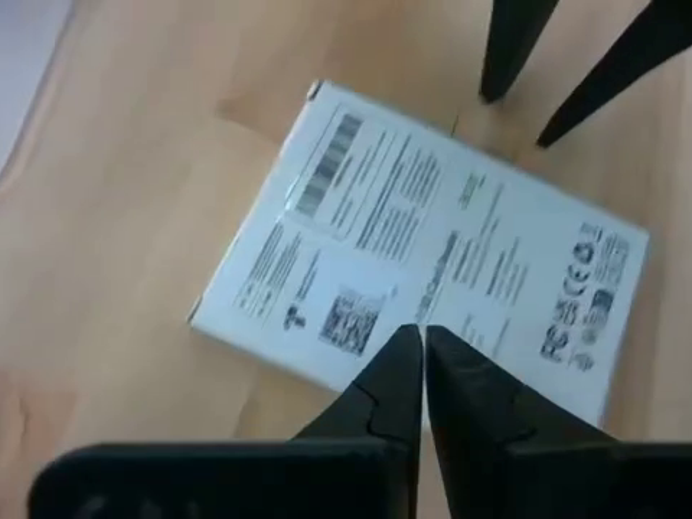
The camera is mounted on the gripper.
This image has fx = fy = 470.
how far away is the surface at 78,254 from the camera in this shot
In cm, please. 14.4 centimeters
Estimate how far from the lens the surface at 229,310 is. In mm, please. 142 millimeters
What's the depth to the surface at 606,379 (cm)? 14.3 centimeters
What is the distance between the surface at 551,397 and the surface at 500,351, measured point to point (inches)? 0.8 inches
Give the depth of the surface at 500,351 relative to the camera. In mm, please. 139 millimeters
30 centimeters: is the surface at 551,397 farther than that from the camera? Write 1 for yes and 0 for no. 0
